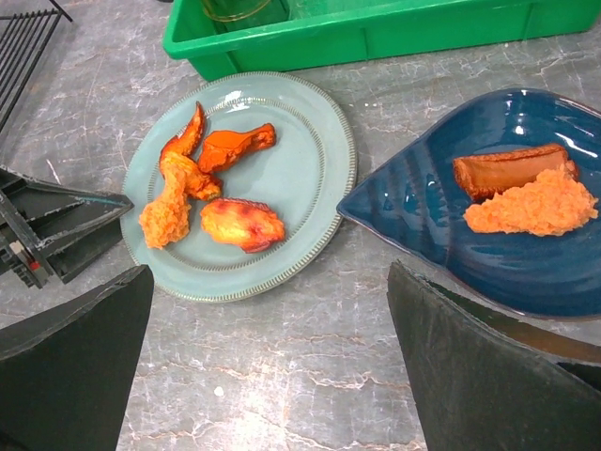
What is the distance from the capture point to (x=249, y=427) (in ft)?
0.942

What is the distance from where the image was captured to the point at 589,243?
25.9 centimetres

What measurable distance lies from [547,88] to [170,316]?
0.350m

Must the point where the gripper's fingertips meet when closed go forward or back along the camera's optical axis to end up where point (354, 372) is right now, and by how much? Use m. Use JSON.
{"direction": "forward", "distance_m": 0.134}

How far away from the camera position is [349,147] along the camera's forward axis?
32.7 centimetres

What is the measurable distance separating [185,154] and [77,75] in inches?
9.83

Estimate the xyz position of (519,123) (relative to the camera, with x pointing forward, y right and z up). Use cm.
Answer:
(29.1, 15.1, 7.1)

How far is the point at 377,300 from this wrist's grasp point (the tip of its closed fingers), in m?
0.167

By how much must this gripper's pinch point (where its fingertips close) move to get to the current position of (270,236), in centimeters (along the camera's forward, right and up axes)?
(16.6, -1.2, 0.9)

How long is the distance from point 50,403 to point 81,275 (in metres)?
0.338

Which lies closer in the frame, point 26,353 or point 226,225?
point 26,353

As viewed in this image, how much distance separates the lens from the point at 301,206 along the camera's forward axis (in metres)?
0.338

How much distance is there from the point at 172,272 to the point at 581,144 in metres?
0.311

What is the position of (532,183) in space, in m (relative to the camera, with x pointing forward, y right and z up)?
(0.261, 0.143, 0.026)

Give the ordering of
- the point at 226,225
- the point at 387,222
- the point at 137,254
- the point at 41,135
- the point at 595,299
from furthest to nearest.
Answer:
the point at 41,135 → the point at 137,254 → the point at 226,225 → the point at 387,222 → the point at 595,299

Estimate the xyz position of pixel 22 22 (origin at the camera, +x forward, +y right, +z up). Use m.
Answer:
(0.578, -0.420, 0.307)

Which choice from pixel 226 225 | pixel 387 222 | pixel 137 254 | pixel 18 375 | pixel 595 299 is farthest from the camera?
pixel 137 254

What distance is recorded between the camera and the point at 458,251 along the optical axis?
0.283 m

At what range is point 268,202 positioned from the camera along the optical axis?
349 millimetres

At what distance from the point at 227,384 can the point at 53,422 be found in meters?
0.237

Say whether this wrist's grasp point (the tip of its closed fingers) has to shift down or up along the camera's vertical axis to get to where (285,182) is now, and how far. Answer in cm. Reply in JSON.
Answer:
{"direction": "up", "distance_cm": 5.4}

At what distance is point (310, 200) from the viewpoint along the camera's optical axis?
13.21 inches

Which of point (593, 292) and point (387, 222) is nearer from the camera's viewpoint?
point (593, 292)

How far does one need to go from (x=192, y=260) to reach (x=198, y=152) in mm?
107

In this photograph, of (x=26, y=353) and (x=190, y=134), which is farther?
(x=190, y=134)

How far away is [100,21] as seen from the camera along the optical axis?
1.718 feet

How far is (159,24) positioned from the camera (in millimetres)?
485
